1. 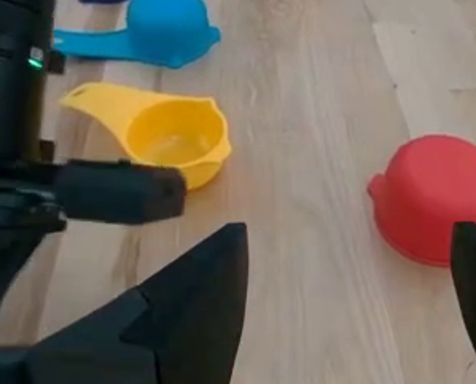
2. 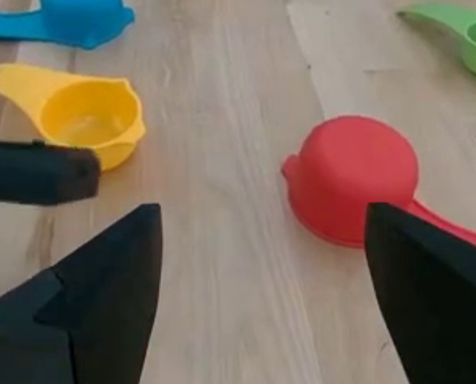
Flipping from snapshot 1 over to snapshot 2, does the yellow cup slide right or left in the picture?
left
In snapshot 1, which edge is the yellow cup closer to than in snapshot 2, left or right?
right
